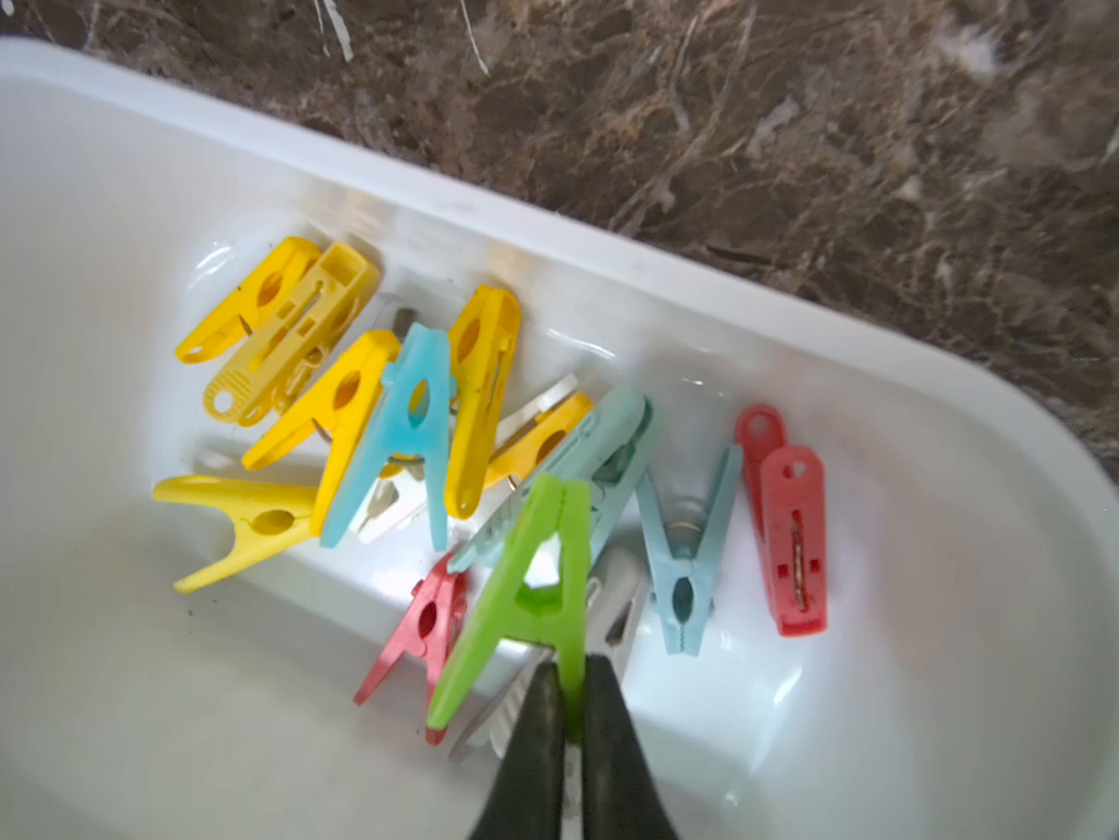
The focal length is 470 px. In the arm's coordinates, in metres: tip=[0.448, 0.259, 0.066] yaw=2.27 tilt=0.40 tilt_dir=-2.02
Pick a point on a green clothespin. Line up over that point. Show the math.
Green clothespin: pixel (520, 614)
Where the gripper would land: (574, 685)
Error right in the picture ≈ -0.007 m
Error up in the picture ≈ 0.021 m
Picture right, in the arm's axes = (cos(yaw), sin(yaw)) = (cos(2.27), sin(2.27)) = (-0.644, 0.765)
Picture up, in the arm's axes = (-sin(yaw), cos(yaw)) = (-0.765, -0.644)
Move = error right × picture right + error up × picture up = -0.007 × (-0.644, 0.765) + 0.021 × (-0.765, -0.644) = (-0.012, -0.019) m
Target = tip + move = (0.448, 0.259) + (-0.012, -0.019) = (0.436, 0.240) m
Length of the move = √((-0.012)² + (-0.019)²) = 0.022 m
Lined up to begin with (within 0.02 m)? 0.022 ≥ 0.02, so no
